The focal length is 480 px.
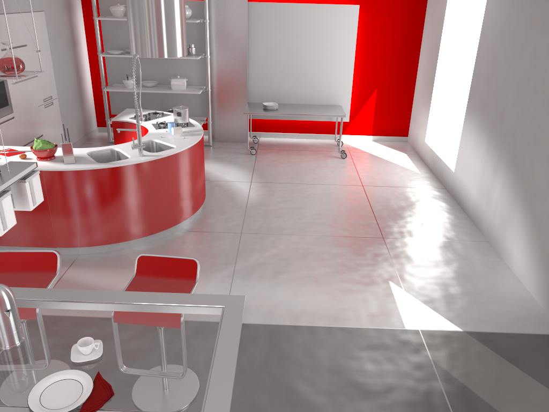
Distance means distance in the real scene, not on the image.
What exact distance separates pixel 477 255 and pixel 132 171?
11.3 feet

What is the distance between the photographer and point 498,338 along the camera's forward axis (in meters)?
3.57

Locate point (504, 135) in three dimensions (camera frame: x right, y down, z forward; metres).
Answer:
(2.29, -0.69, 4.72)

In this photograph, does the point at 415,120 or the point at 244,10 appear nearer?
the point at 244,10

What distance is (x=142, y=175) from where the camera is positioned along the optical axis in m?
4.47

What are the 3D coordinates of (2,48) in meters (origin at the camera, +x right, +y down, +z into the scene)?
(-3.16, -1.83, 5.53)

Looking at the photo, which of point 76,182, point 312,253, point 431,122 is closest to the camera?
point 76,182

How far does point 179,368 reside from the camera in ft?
5.97

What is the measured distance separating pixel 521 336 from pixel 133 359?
3.02 meters

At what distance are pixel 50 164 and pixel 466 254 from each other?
4.04m

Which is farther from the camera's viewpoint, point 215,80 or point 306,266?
point 215,80

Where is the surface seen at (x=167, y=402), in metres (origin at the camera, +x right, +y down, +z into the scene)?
(-0.38, 0.69, 1.67)

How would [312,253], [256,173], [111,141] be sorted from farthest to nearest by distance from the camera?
1. [111,141]
2. [256,173]
3. [312,253]

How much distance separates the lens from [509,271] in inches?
175

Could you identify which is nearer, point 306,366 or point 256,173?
point 306,366

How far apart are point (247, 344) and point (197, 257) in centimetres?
134

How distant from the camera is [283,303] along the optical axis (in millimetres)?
3910

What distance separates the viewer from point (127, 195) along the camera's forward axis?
4.44m

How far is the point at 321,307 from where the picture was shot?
12.7ft

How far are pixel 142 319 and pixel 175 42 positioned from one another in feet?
12.8

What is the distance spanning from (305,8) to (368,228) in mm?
3907

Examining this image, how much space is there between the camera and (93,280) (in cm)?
414

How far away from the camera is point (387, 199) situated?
235 inches
